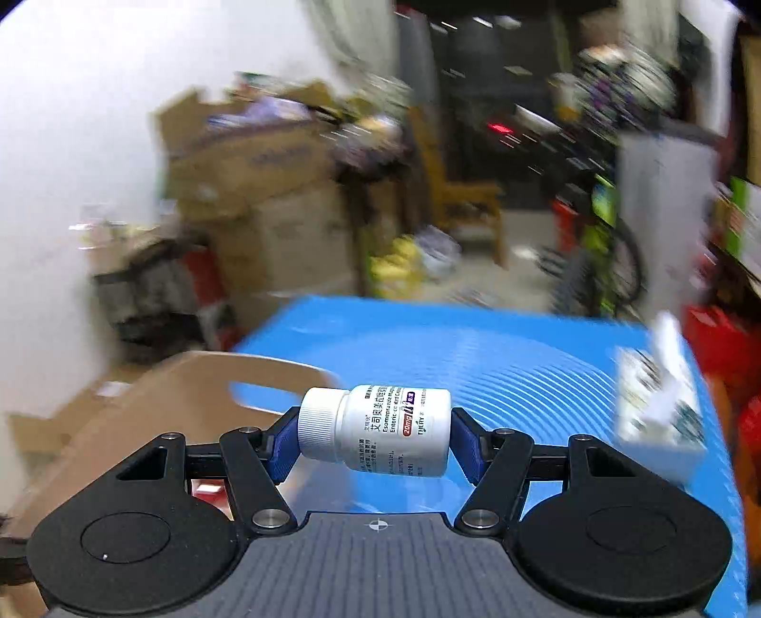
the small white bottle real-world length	5 cm
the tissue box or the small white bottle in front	The small white bottle
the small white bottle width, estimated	3 cm
